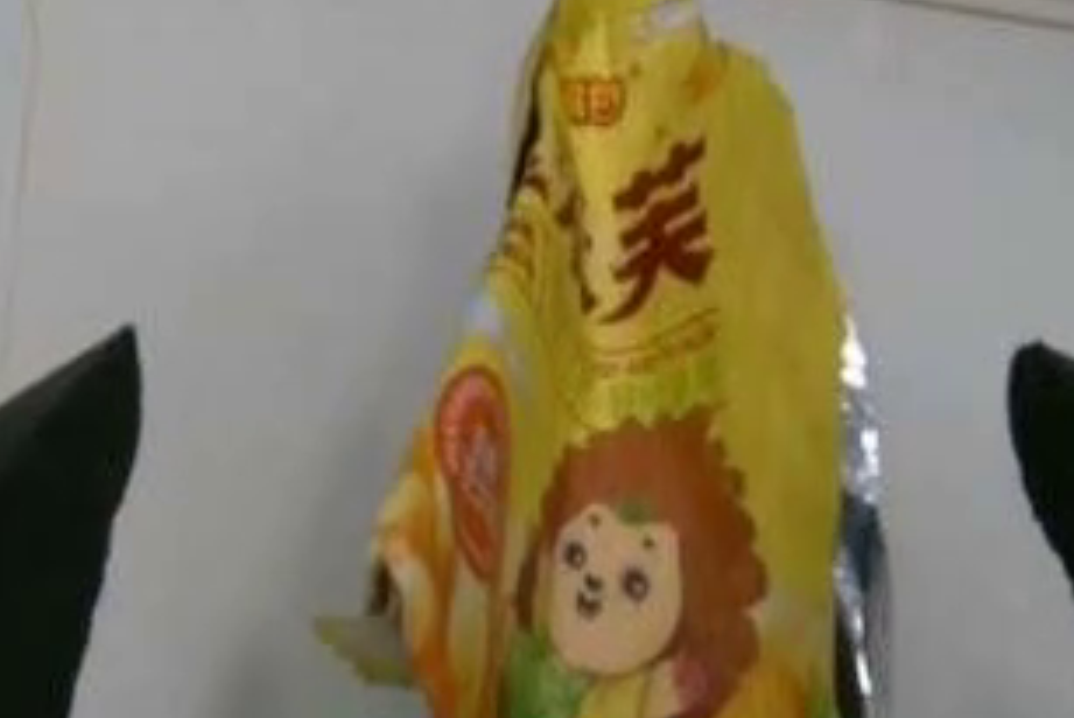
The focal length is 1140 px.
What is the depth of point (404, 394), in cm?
15.8
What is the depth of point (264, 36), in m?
0.20
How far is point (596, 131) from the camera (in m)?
0.14
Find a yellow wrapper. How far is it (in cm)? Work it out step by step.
Position in the image: (683, 250)
Opposite edges: (393, 492), (836, 458)
Size in the image = √((836 - 393)² + (492 - 458)²) = 444 px
True size ≈ 4.8 cm
Distance from the camera = focal length × true size / size in the image = 1140 × 4.8 / 444 = 12.3 cm
